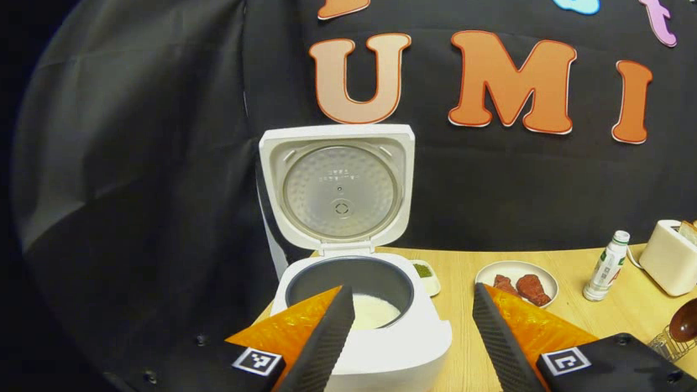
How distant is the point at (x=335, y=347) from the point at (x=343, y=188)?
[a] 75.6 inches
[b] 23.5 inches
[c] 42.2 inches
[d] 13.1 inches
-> [d] 13.1 inches
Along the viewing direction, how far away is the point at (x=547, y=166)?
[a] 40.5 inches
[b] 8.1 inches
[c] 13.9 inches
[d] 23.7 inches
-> [d] 23.7 inches
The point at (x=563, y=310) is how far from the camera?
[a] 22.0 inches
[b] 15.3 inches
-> [b] 15.3 inches
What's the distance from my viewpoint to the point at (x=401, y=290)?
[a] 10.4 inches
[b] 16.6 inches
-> [b] 16.6 inches
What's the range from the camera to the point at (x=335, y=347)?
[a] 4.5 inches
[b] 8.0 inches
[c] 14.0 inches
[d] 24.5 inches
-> [a] 4.5 inches
